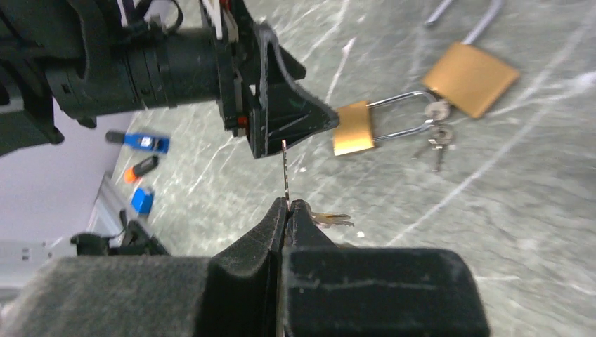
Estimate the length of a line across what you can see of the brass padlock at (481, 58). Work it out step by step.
Real span ≈ 6.1 cm
Edges: (461, 41), (510, 85)
Span in the image = √((510 − 461)² + (85 − 41)²) = 66 px
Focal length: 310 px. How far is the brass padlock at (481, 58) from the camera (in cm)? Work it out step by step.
Distance = focal length × real span / span in the image = 310 × 6.1 / 66 = 28.7 cm
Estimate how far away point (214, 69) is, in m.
0.22
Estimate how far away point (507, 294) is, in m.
0.26
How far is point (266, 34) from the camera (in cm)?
18.1
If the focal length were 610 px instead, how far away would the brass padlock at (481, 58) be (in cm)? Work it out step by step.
Distance = focal length × real span / span in the image = 610 × 6.1 / 66 = 56.4 cm
